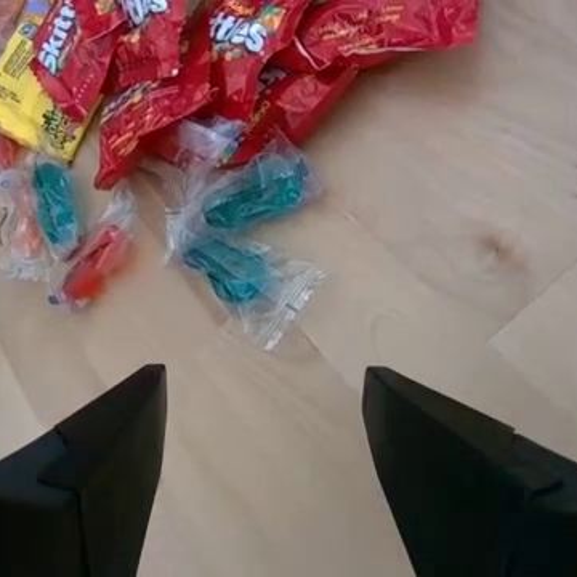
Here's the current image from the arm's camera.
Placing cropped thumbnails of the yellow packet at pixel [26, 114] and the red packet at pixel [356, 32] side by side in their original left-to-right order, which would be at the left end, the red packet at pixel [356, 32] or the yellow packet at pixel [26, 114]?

the yellow packet

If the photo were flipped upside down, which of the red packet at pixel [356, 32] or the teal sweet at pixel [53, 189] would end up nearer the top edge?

the teal sweet

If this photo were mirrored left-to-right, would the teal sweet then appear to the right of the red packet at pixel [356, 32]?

yes

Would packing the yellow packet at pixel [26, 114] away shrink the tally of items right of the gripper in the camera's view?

no

